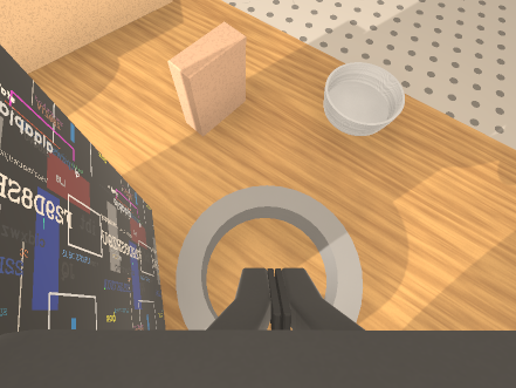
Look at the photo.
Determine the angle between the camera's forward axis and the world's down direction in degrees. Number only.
22
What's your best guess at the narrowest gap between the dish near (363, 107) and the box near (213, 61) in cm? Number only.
6.0
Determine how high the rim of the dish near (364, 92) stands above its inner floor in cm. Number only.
1.6
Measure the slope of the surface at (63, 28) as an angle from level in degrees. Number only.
90
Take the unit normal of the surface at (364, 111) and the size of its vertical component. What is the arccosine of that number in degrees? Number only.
0
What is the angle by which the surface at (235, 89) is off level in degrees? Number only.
90
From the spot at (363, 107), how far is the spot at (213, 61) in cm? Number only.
12.8
